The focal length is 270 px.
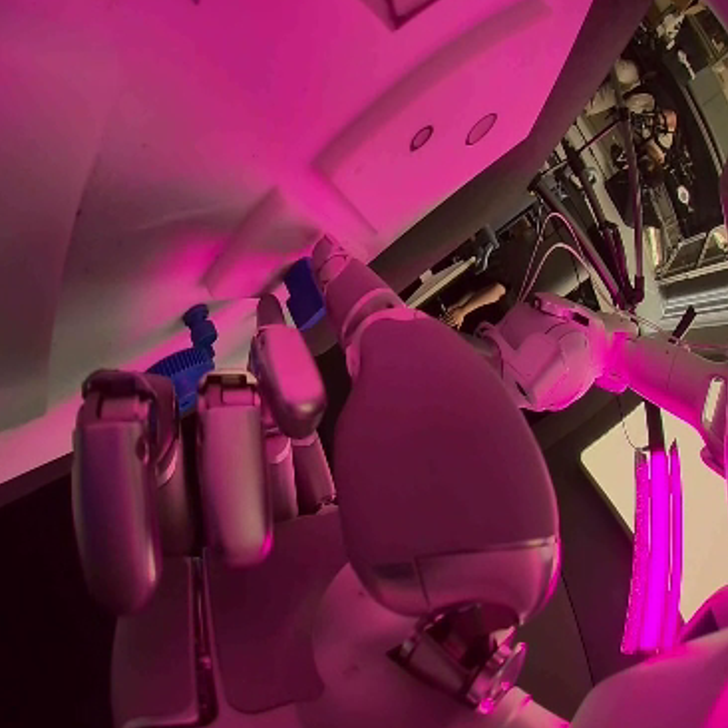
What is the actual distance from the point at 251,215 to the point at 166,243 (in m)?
0.033

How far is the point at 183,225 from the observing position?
2.73 inches

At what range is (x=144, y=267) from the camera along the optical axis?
6.9 centimetres

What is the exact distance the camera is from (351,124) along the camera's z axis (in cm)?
8.2

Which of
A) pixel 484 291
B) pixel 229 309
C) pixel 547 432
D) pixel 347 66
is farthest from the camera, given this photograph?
pixel 547 432

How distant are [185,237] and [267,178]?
3.3 centimetres

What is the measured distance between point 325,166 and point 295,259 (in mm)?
49

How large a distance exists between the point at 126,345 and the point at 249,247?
7.0 cm

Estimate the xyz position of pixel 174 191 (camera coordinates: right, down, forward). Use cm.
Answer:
(-5.2, -3.9, 5.7)

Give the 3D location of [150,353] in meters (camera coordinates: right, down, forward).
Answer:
(-0.113, -0.004, 0.114)

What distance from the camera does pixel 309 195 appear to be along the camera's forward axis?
10.4cm

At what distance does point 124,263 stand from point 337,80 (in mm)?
80

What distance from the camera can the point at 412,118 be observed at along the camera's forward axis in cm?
8.6

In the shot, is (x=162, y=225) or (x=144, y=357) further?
(x=144, y=357)

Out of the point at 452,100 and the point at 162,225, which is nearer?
the point at 162,225

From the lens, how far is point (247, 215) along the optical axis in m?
0.089

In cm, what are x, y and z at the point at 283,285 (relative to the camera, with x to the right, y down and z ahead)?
(-4.6, -3.6, 14.7)

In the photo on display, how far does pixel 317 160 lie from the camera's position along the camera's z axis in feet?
0.288

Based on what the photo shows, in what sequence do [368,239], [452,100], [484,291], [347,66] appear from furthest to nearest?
[484,291] → [368,239] → [452,100] → [347,66]

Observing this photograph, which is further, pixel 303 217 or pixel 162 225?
pixel 303 217

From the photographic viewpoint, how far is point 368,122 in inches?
3.22

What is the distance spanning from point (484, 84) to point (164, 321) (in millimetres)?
168

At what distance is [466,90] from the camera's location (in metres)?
0.085
